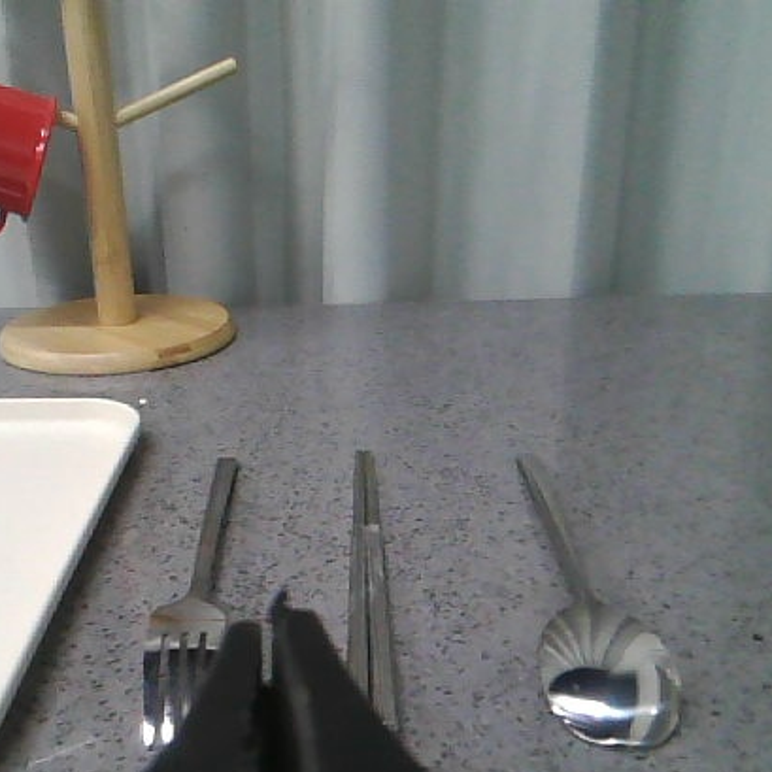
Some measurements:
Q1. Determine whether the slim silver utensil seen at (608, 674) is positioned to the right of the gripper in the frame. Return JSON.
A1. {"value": true}

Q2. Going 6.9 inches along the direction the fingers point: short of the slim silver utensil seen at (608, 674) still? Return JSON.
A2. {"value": false}

